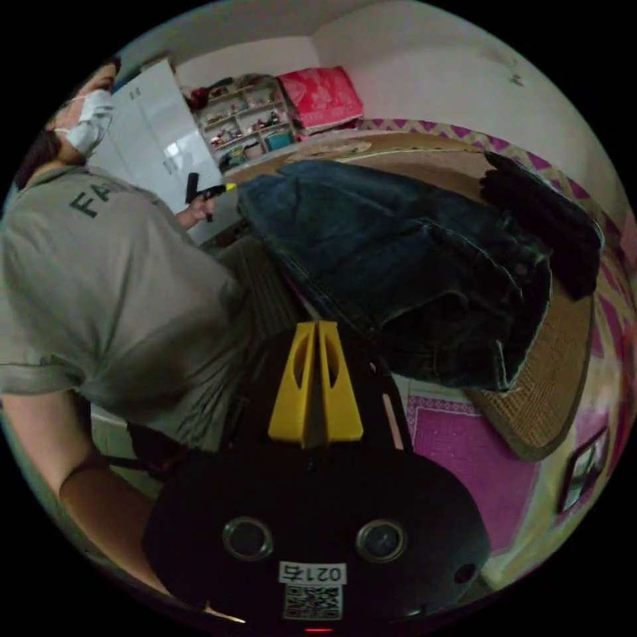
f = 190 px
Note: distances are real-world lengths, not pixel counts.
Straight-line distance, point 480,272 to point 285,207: 49.8 cm.
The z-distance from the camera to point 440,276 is 23.3 cm.
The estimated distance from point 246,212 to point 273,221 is 20.2 cm.
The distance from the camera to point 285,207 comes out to 47.9 cm.
